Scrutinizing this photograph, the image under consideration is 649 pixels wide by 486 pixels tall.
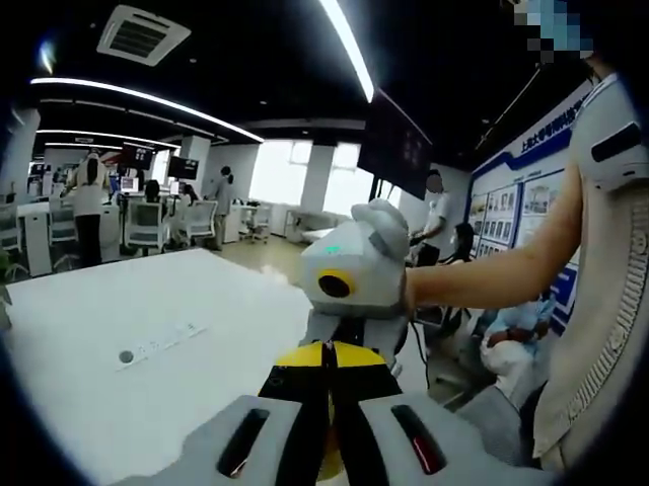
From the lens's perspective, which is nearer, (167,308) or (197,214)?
(167,308)

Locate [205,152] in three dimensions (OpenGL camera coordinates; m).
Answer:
(-3.721, 2.742, -5.277)

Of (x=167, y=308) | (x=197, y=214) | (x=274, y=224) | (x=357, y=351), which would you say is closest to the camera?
(x=357, y=351)

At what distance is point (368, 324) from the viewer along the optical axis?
0.503ft

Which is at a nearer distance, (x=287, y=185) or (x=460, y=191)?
(x=460, y=191)

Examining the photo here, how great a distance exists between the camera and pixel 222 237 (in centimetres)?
362.4

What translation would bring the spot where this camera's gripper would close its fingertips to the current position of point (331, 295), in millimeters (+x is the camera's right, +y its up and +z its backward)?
(4, 14, -23)

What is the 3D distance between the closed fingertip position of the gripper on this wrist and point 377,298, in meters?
0.042

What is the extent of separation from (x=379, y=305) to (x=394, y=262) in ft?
0.106

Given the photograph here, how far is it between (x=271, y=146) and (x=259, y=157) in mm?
462

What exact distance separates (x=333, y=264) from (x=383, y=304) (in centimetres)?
4.7

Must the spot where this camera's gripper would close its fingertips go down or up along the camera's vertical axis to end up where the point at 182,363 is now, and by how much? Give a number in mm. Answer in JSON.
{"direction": "down", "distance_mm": 206}

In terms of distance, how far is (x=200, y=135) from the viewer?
4.897 metres

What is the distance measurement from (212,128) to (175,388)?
628.1cm

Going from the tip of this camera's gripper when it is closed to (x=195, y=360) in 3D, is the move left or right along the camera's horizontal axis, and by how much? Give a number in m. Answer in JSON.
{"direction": "left", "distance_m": 0.287}

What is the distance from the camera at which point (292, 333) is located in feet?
1.823

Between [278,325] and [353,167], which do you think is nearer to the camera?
[278,325]

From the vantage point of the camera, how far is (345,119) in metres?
3.808

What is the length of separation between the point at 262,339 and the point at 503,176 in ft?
10.966

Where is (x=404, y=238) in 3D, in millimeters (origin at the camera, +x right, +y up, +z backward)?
(54, 3, -146)

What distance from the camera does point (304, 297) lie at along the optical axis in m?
0.809

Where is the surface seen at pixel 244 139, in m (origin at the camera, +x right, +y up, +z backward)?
(-2.373, 2.950, -5.240)

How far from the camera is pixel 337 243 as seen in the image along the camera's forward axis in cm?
14.3

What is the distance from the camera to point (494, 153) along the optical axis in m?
2.487

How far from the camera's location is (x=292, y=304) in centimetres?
73.0

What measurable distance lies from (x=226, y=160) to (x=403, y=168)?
19.990ft

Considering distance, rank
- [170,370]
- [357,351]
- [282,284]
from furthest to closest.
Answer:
[282,284] → [170,370] → [357,351]
